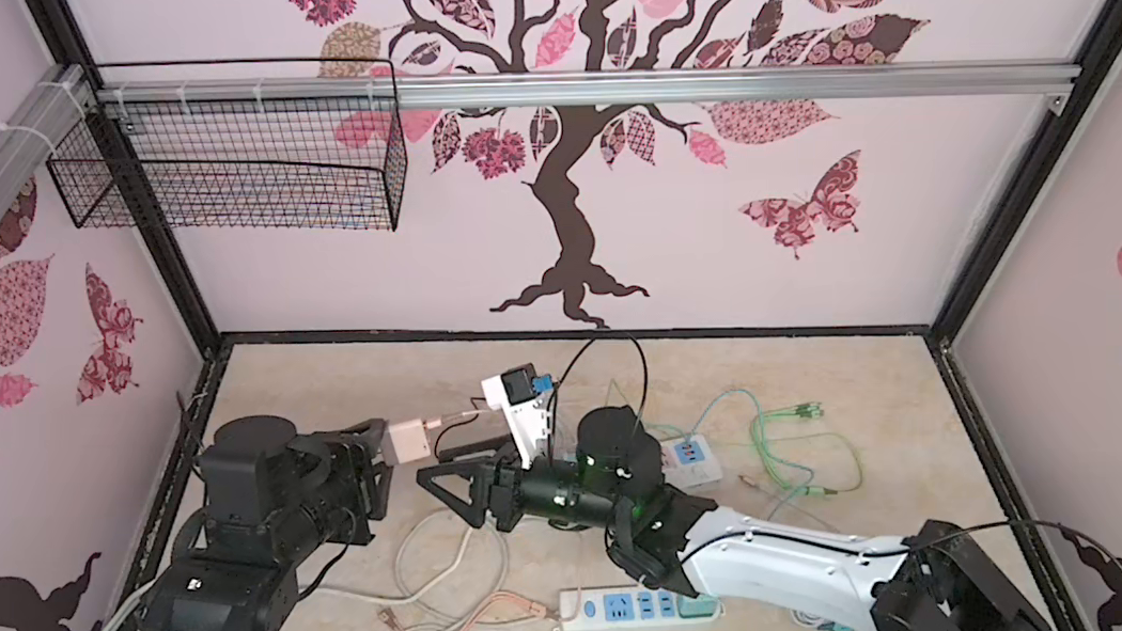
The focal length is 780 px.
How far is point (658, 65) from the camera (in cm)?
95.2
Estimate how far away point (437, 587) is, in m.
0.95
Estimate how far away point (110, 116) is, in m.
0.93
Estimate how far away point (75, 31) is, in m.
0.88
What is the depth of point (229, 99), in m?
0.92
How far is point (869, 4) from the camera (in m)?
0.90
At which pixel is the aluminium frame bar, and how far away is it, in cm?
(36, 127), 81.1 cm
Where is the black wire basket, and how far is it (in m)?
(306, 144), 0.968 m
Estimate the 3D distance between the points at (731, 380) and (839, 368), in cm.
16.8
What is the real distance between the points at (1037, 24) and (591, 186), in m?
0.56
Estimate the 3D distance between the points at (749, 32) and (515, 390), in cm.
55.4
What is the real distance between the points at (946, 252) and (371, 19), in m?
0.90
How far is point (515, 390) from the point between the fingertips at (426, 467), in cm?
12.6
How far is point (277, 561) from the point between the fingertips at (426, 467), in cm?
22.6
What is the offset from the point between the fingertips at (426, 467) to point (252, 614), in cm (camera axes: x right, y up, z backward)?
-7.7, -7.8, 24.9
